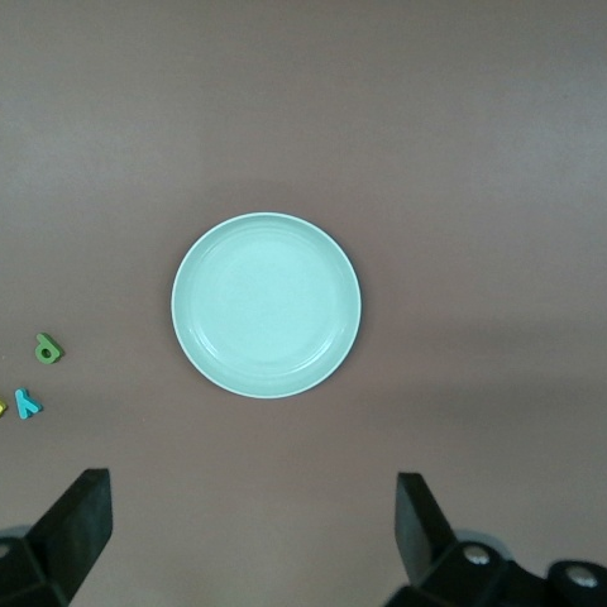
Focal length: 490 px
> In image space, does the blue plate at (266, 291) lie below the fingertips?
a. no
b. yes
a.
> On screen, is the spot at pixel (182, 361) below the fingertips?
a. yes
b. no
b.
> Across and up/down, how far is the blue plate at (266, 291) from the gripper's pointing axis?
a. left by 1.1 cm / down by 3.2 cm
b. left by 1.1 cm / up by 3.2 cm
b.
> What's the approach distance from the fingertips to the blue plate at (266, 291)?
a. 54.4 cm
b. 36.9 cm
b.
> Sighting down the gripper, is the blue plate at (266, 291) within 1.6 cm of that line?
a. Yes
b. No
b.
